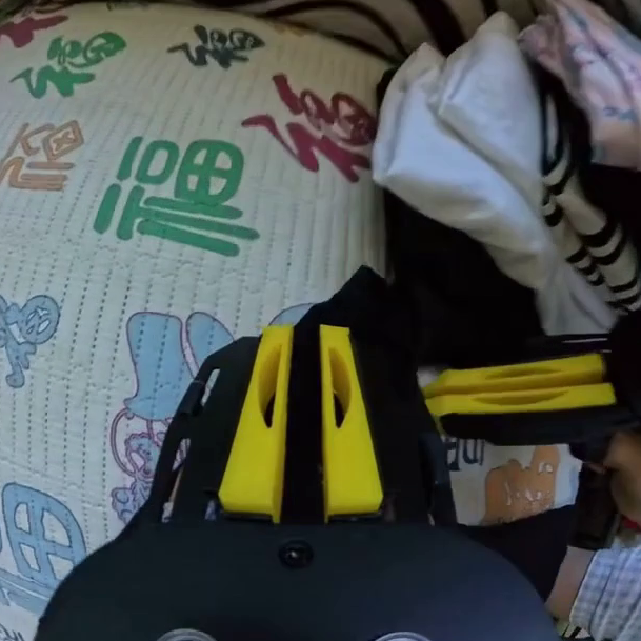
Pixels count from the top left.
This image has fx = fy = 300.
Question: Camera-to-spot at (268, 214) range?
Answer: Its depth is about 191 mm.

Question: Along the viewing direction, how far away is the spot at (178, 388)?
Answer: Around 154 mm.

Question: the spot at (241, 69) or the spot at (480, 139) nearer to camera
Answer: It looks like the spot at (480, 139) is nearer.

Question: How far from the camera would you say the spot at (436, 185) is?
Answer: That's 157 mm.

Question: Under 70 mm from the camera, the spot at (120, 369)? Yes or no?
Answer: no

